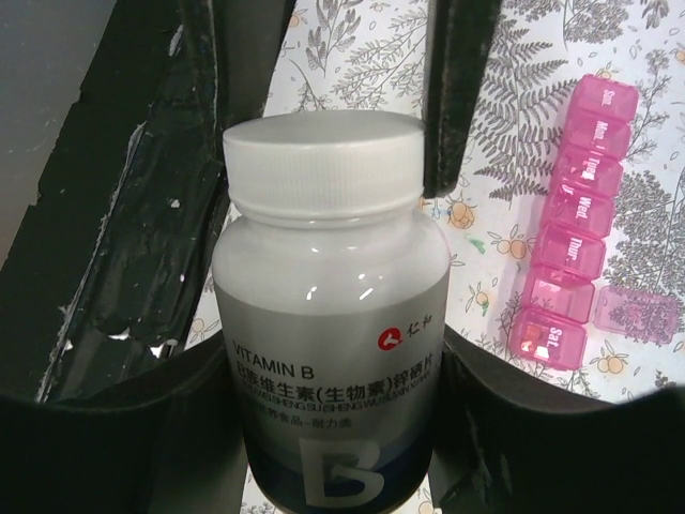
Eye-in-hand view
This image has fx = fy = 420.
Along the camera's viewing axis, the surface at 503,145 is thirty centimetres out.
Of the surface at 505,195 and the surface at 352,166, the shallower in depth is the surface at 352,166.
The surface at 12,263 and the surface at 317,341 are twenty-nine centimetres apart.
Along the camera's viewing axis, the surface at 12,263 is twenty-seven centimetres out.
